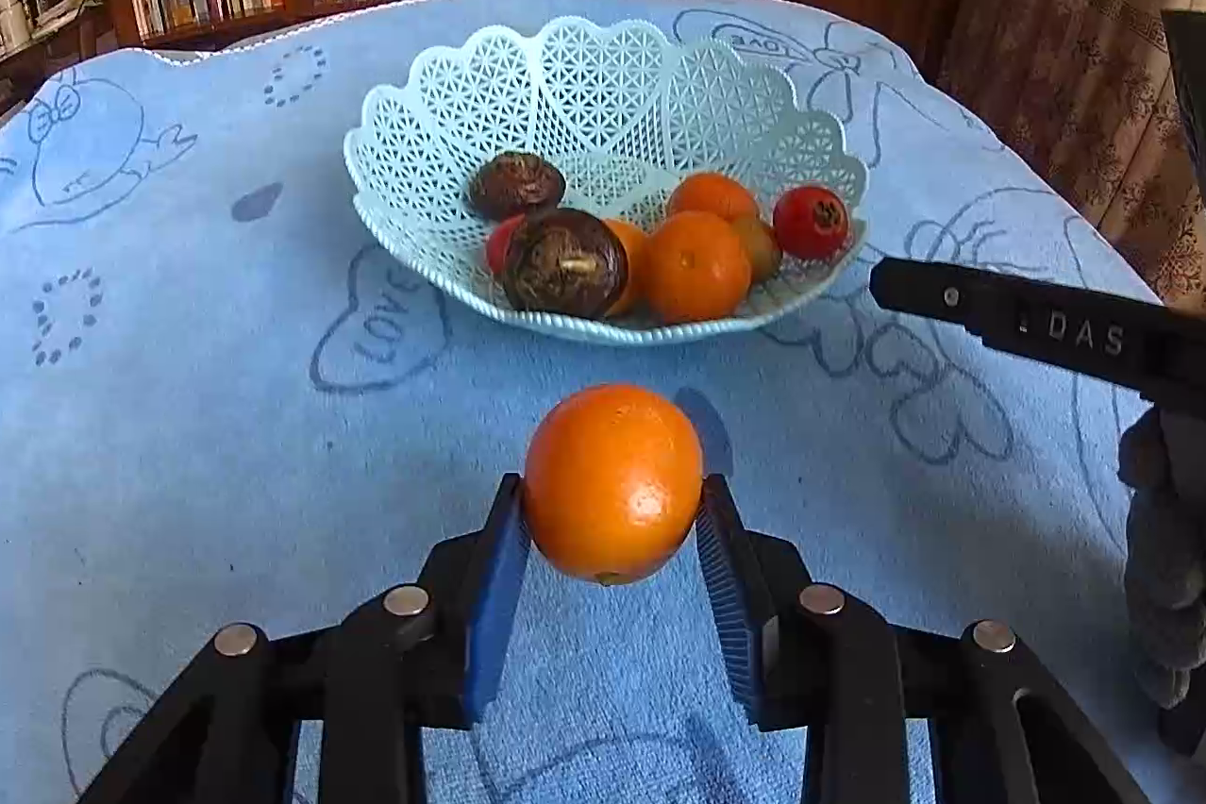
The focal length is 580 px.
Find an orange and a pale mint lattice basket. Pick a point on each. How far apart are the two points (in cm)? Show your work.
Orange: at (612, 462), depth ≈ 10.3 cm
Pale mint lattice basket: at (628, 108), depth ≈ 30.0 cm
Gap across the image ≈ 15.2 cm
Depth gap = 30.0 − 10.3 = 19.7 cm
Straight-line distance = √(gap across the image² + depth gap²) = √(15.2² + 19.7²) = 24.9 cm
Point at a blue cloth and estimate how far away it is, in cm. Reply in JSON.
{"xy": [167, 403], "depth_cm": 18.1}
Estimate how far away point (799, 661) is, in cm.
6.8
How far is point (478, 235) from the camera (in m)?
0.252
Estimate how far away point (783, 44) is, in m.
0.449
